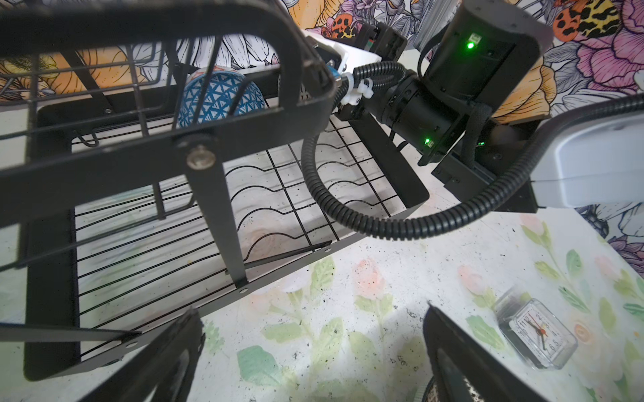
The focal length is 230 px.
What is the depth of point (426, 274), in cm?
32.3
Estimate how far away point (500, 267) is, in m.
0.35
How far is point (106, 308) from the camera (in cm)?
23.3
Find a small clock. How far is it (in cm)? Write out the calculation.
Position in the image: (531, 327)
Edges: (518, 351), (554, 315)
Size in the image = √((554 - 518)² + (351 - 315)²) = 51 px
Real size ≈ 6.4 cm
Distance from the camera = focal length × real size / size in the image = 230 × 6.4 / 51 = 28.9 cm
